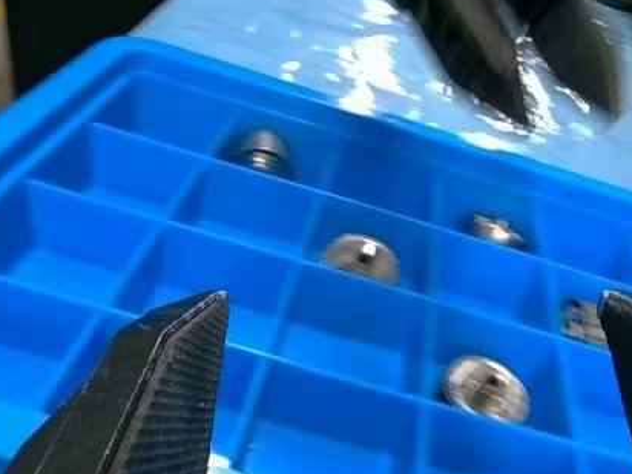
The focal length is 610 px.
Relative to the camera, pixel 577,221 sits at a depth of 30.6 cm.
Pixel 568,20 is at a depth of 22.3 cm.
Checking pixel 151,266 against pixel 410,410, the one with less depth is pixel 410,410.
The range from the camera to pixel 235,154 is 28.9 cm.
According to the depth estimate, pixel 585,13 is 21.9 cm from the camera.
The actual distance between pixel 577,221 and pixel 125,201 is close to 22.3 cm.
